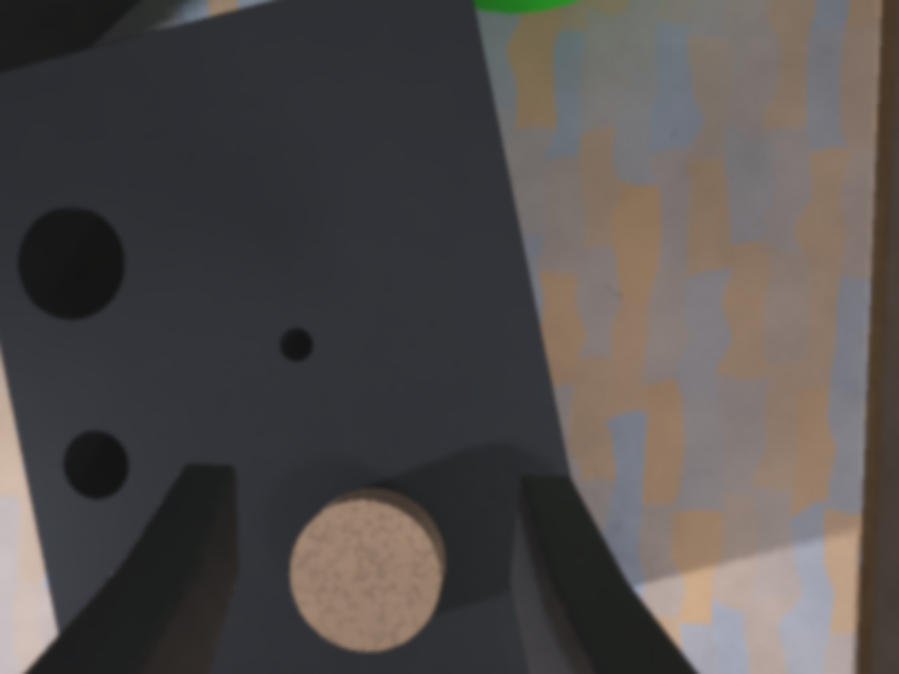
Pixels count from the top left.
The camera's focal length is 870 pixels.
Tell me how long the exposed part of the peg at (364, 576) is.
15 mm

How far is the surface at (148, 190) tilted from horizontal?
0 degrees

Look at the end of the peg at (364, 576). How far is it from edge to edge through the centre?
36 mm

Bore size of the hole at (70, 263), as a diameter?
30 mm

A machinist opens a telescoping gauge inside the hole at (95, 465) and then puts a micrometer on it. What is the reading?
18 mm

